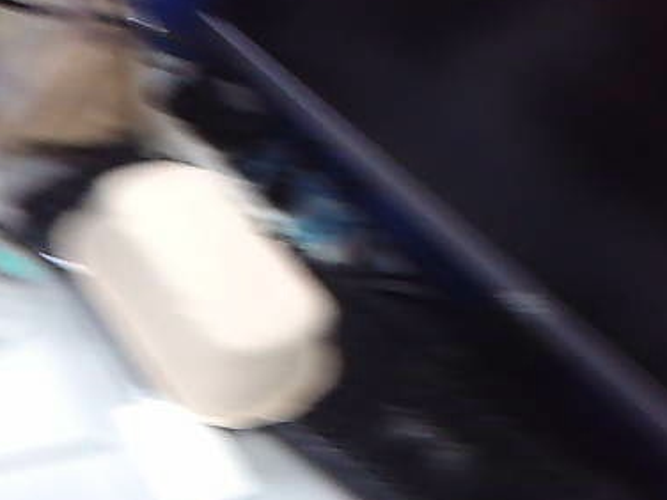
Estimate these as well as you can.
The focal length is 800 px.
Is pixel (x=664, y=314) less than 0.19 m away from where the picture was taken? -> no
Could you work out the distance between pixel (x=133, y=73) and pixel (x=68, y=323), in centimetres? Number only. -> 19.3
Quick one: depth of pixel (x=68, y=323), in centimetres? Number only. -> 50.4
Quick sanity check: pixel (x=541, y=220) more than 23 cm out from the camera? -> yes
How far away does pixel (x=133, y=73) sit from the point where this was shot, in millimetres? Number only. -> 585
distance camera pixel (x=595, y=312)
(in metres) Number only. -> 0.469
